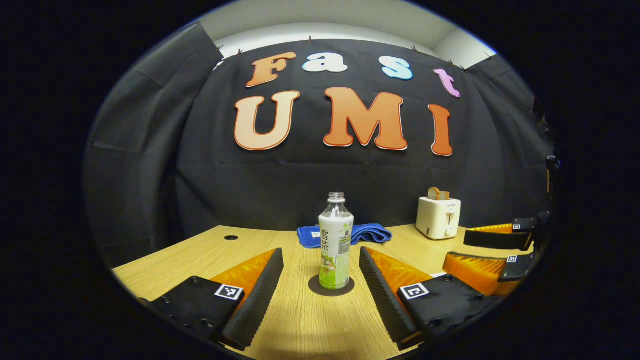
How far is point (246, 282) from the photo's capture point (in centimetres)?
8.1

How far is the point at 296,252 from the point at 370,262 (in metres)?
0.350

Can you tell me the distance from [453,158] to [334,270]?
0.772 meters

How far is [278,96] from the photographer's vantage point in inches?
22.94

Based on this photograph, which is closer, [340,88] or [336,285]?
[336,285]

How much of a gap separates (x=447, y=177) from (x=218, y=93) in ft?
4.125

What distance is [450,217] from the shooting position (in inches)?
15.78

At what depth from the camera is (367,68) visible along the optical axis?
0.570 metres

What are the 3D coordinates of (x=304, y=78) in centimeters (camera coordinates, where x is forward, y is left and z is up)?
(58.5, 7.0, 54.4)

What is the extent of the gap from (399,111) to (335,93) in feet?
0.953

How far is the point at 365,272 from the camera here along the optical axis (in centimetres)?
11.8

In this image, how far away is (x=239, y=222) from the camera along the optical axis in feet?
1.986

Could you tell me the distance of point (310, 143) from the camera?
0.576 m

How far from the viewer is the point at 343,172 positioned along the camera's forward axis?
0.590 m

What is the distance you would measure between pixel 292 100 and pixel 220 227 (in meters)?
0.685

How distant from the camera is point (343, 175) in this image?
1.939 ft

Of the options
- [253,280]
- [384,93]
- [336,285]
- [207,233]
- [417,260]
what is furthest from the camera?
[384,93]

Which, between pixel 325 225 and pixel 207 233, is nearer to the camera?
pixel 325 225

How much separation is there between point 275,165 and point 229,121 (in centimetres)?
33.8

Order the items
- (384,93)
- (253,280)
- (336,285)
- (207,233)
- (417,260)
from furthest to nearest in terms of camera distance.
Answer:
1. (384,93)
2. (207,233)
3. (417,260)
4. (336,285)
5. (253,280)

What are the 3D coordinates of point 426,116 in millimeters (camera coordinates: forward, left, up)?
(577, -510, 364)

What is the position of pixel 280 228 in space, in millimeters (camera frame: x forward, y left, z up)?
(615, 161, -211)

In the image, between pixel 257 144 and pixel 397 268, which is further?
pixel 257 144
